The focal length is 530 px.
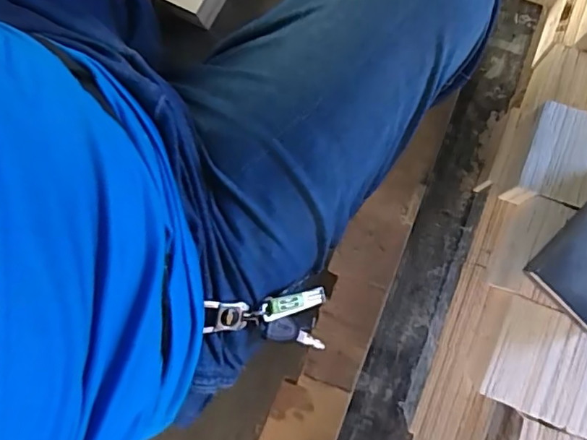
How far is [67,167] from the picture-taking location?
299mm

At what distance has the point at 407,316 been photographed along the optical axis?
0.651m

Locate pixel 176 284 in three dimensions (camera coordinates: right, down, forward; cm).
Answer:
(-8.3, 4.4, 41.4)

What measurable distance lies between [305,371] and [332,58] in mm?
468

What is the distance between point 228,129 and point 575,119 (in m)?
0.318

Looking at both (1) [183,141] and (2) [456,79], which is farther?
(2) [456,79]

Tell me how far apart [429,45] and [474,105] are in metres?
0.288

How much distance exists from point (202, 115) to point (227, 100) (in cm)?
2.6

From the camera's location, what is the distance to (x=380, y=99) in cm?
41.6

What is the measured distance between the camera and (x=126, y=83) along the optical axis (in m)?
0.404

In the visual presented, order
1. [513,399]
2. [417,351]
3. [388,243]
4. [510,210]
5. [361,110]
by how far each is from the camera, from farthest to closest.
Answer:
1. [388,243]
2. [417,351]
3. [510,210]
4. [513,399]
5. [361,110]

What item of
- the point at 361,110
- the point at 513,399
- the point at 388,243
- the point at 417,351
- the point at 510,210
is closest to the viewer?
the point at 361,110

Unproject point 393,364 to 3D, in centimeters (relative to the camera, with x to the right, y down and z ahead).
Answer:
(12.1, 16.7, 65.0)

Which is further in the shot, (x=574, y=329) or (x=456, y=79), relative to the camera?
(x=456, y=79)

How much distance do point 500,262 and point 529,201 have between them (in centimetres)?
7.3

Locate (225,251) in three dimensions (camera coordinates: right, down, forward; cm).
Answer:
(-5.2, 2.2, 44.1)

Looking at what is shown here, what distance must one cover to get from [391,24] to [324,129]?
0.322ft

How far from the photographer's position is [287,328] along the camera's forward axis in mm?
472

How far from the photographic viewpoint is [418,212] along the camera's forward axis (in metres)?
0.658

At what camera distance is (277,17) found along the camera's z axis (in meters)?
0.459

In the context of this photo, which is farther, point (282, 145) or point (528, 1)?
point (528, 1)

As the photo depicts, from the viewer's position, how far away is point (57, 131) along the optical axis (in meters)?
0.304

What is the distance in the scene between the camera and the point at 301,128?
0.416 meters
